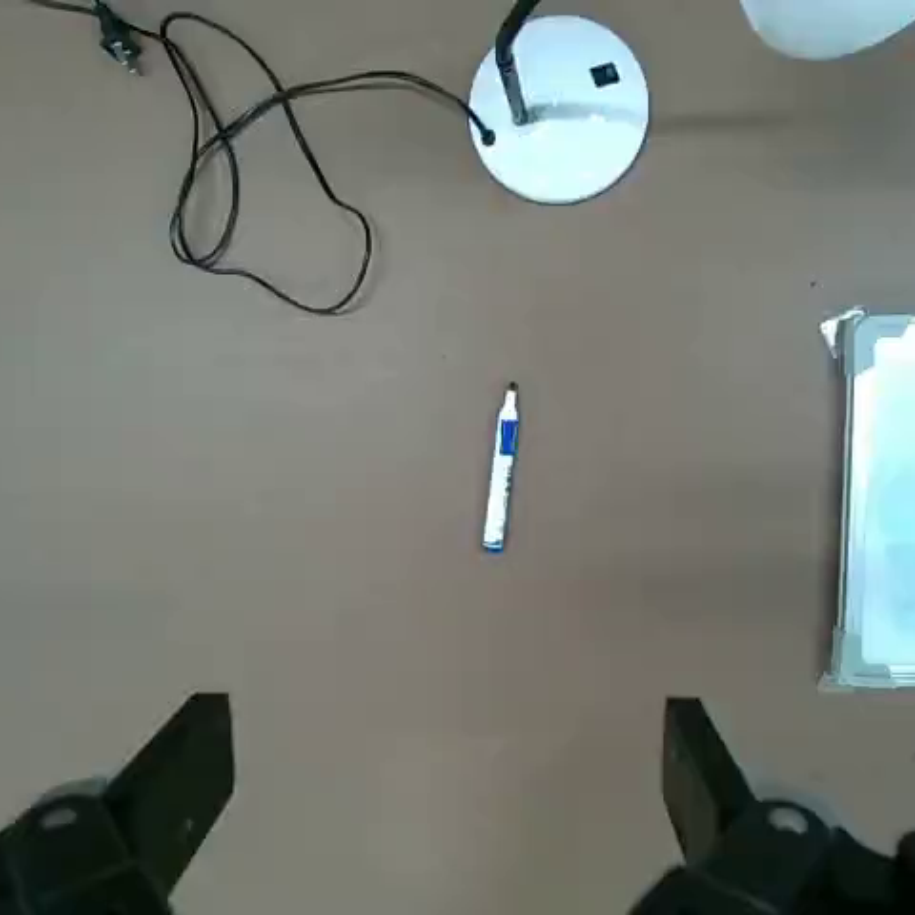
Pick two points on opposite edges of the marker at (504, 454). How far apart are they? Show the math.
Physical size ≈ 13.6 cm
Edges: (492, 552), (513, 383)
Apparent size = √((513 - 492)² + (552 - 383)²) = 170 px
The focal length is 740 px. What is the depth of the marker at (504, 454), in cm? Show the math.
Distance from the camera = focal length · physical size / apparent size = 740 · 13.6 / 170 = 59.2 cm
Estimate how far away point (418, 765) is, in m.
0.62
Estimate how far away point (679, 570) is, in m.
0.60
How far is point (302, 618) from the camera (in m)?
0.62
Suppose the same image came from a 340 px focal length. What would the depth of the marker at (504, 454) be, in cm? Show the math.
Distance from the camera = focal length · physical size / apparent size = 340 · 13.6 / 170 = 27.2 cm
